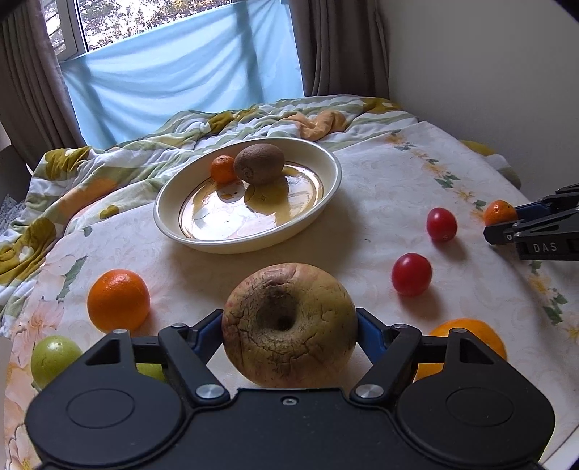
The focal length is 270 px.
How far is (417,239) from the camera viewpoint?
0.726 ft

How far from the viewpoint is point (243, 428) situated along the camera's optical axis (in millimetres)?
49

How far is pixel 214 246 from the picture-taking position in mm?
201

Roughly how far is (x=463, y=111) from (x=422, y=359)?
101.7 cm

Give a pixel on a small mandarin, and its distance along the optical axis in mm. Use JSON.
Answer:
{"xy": [223, 168], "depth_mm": 294}

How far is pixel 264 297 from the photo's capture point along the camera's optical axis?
0.123 meters

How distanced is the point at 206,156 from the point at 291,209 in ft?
0.482

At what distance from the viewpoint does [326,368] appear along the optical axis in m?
0.110

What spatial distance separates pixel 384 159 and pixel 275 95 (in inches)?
50.08

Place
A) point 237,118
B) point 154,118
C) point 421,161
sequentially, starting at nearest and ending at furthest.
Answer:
point 421,161 < point 237,118 < point 154,118

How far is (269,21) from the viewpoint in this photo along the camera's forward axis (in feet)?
3.331

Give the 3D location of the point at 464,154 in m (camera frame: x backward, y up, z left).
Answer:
(-0.299, 0.136, -0.242)

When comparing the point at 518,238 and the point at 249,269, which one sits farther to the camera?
the point at 249,269

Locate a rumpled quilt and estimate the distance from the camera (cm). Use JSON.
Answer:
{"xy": [109, 159], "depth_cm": 71.1}

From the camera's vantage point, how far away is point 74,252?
282mm

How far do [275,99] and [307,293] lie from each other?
1.502 m

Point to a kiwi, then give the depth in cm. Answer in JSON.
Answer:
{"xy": [259, 163], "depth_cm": 27.3}

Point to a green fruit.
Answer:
(54,356)

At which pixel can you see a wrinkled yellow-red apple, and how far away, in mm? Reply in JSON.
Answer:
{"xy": [290, 325], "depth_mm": 119}

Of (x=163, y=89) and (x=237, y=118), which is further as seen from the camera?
(x=163, y=89)

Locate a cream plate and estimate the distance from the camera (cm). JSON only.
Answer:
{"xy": [323, 200], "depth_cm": 21.7}

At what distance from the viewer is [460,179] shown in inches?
10.83

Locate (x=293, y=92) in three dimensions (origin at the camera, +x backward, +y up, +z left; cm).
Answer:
(-133.8, 91.0, -1.7)
